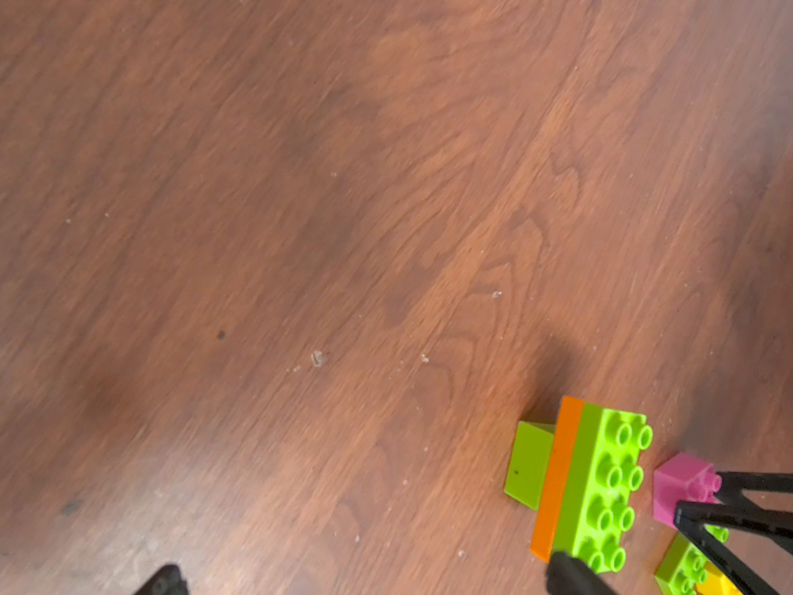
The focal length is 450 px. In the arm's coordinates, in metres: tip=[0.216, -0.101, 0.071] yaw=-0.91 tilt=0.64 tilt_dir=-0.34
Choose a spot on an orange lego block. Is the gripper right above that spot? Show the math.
Orange lego block: at (572, 405)
Going straight down, the gripper lands at: (273, 460)
Offset right in the image ≈ 0.118 m
Offset up in the image ≈ 0.004 m
Image right, in the arm's axes = (cos(yaw), sin(yaw)) = (cos(-0.91), sin(-0.91)) = (0.614, -0.790)
Image up, in the arm's axes = (-sin(yaw), cos(yaw)) = (0.790, 0.614)
Move = offset right × image right + offset up × image up = 0.118 × (0.614, -0.790) + 0.004 × (0.790, 0.614) = (0.076, -0.091) m
New position = tip + move = (0.216, -0.101) + (0.076, -0.091) = (0.292, -0.192) m
Length of the move = √(0.076² + (-0.091)²) = 0.119 m
Lined up (within 0.02 m)? 0.119 ≥ 0.02, so no
